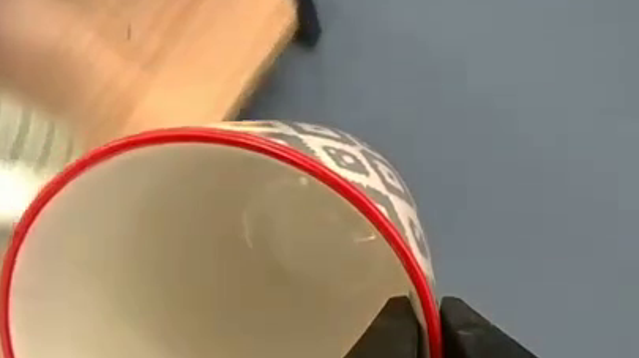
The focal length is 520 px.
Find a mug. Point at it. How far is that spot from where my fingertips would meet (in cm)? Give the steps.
Where the fingertips would meet: at (438, 324), depth ≈ 10.9 cm
Mug: at (218, 246), depth ≈ 14.0 cm
Ahead = object depth - fingertip depth = 14.0 - 10.9 = 3.1 cm
Right of the fingertips ≈ -5.7 cm
Down from the fingertips ≈ -1.6 cm
Straight-line distance = sqrt(ahead^2 + right^2 + down^2) = sqrt(3.1^2 + (-5.7)^2 + (-1.6)^2) = 6.7 cm
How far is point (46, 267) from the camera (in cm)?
10.7
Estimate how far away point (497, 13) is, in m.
0.297
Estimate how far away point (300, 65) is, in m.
0.310
